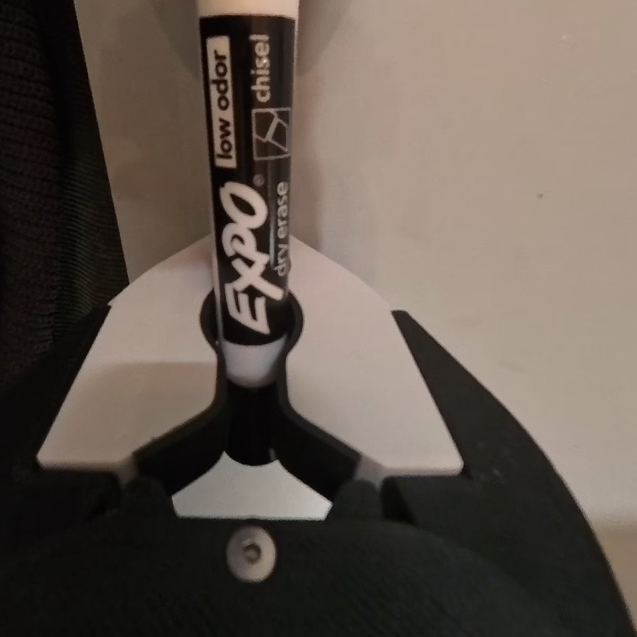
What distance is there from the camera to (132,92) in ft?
0.41

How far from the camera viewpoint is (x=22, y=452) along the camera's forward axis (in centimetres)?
6.2

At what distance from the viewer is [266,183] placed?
0.08m

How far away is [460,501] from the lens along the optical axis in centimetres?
6.8

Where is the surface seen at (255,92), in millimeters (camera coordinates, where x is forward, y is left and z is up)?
(69, 11, 40)

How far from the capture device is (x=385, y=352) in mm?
90

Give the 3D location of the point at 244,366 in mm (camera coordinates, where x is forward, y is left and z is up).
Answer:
(99, 18, -10)

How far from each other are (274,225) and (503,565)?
0.06 m

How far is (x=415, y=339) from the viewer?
0.310 ft

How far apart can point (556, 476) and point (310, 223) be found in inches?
3.98

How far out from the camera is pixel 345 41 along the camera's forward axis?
12.3cm

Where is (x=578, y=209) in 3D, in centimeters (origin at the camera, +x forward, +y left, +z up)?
(15.2, -8.5, 3.8)

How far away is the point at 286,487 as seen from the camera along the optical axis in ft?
0.65

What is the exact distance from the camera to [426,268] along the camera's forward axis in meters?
0.16
